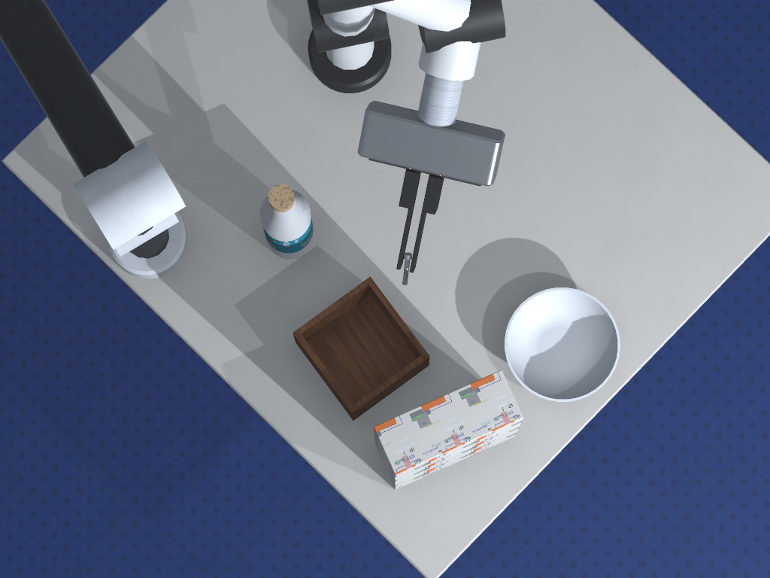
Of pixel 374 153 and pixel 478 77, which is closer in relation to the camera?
pixel 374 153

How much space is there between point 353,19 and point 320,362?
0.457 metres

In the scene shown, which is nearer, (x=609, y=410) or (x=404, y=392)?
(x=404, y=392)

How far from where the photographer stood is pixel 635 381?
11.476 ft

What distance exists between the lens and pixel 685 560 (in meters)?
3.451

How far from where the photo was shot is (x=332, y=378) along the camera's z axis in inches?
109.26

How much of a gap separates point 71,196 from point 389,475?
53.5 centimetres

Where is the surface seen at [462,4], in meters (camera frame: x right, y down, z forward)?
(0.082, -0.300, 2.435)

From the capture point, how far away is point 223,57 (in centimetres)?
292.7

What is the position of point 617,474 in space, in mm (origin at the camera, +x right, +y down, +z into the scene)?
(350, 279, 3474)

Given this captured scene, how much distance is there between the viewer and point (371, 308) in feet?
9.408

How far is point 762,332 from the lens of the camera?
3.510 meters

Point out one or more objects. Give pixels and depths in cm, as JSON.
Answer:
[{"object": "bowl", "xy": [562, 344], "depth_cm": 285.7}, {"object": "box", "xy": [447, 429], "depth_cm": 264.6}]

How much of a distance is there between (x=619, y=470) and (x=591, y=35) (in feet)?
2.660

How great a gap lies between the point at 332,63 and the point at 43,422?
0.894 meters

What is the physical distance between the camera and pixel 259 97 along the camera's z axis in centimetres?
291.8

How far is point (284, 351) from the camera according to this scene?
286.2cm

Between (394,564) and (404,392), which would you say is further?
(394,564)
